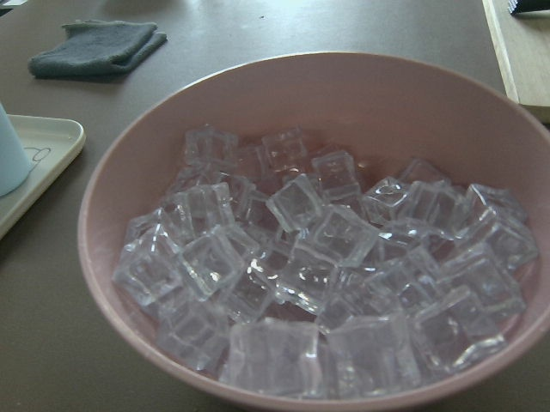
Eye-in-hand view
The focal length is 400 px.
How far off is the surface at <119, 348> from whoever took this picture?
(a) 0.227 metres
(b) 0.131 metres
(a)
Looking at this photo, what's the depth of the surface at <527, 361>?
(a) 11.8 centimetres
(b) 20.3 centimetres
(b)
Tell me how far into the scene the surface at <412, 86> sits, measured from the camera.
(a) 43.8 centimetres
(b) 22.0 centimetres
(b)
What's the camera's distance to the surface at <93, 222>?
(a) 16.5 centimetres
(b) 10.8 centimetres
(a)
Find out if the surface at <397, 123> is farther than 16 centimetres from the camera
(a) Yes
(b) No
(a)
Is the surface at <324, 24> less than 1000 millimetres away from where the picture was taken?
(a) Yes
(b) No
(a)
